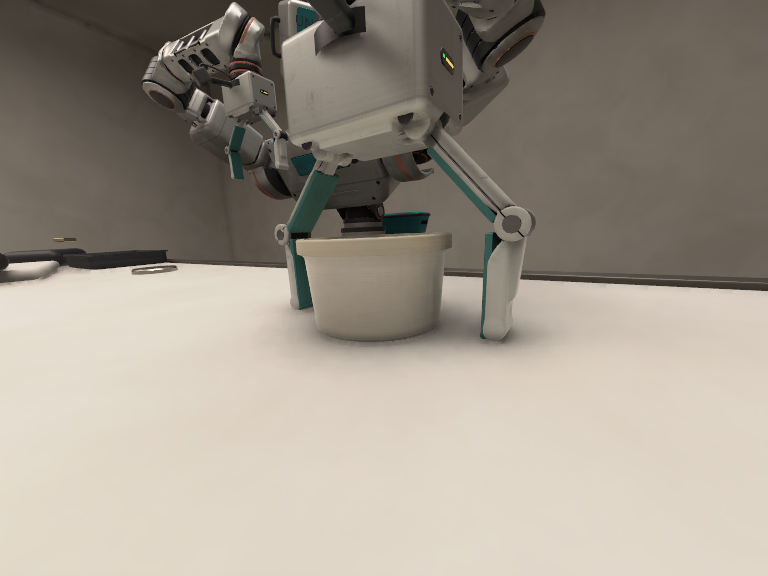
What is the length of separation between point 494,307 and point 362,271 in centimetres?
7.2

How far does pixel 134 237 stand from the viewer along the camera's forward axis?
3491 millimetres

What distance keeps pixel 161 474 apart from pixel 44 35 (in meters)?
4.872

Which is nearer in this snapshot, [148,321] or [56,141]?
[148,321]

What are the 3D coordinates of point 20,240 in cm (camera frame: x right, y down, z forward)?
(-343.2, -44.8, 277.5)

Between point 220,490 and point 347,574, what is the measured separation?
39mm

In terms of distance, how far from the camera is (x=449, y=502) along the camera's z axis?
6.7 cm

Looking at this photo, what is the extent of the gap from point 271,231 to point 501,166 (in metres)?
2.936

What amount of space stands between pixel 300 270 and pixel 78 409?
14.8cm

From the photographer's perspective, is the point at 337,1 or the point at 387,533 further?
the point at 337,1

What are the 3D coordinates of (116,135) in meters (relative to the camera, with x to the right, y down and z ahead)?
(-2.999, -1.710, 3.295)

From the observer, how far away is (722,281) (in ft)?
0.816

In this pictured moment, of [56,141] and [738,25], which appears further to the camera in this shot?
[56,141]

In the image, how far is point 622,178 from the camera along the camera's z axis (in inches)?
76.00

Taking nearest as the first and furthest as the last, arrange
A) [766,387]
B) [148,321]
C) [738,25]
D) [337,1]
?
[766,387], [337,1], [148,321], [738,25]

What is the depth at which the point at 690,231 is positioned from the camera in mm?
1807

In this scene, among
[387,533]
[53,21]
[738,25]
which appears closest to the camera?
[387,533]

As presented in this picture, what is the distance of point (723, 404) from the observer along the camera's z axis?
9.8 centimetres

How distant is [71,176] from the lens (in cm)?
302.5

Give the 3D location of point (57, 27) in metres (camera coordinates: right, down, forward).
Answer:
(-3.197, -2.551, 2.879)

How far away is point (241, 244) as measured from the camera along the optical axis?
14.320 ft

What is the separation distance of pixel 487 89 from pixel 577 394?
0.583 metres

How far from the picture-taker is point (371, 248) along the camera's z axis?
146 millimetres
